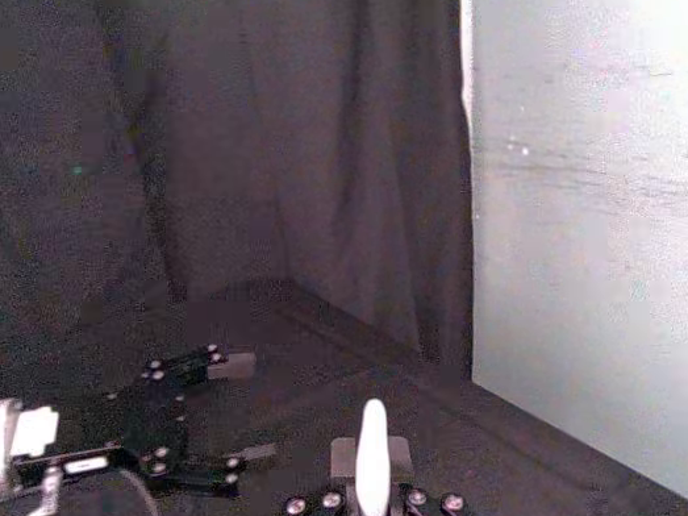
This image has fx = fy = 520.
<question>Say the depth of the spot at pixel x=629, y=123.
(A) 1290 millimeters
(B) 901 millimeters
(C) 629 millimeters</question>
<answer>C</answer>
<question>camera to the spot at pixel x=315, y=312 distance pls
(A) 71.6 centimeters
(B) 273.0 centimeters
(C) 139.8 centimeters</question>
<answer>A</answer>
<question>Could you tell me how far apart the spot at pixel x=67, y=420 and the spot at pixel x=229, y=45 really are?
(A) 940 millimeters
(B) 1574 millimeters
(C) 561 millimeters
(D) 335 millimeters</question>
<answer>C</answer>
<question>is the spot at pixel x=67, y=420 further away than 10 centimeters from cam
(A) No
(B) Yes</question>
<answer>B</answer>
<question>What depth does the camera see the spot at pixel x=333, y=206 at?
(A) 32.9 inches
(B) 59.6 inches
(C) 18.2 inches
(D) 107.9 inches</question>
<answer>A</answer>
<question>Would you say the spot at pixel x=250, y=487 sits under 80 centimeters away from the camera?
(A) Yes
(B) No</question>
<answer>A</answer>
